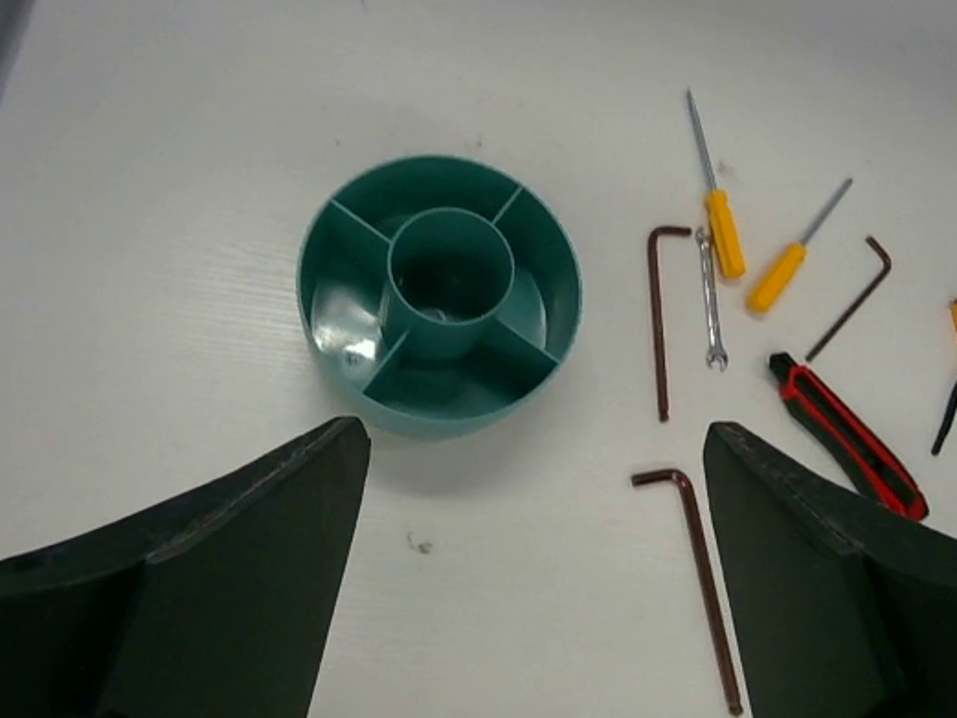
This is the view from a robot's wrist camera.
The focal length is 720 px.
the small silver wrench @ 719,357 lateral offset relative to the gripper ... 4.5 inches to the right
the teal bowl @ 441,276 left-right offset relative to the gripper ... 2.6 inches to the left
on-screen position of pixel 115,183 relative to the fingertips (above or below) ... above
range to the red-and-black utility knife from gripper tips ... 16.5 inches
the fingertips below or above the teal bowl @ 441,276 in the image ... below
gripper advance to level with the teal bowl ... 8.6 inches
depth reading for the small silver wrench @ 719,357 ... 20.0 inches
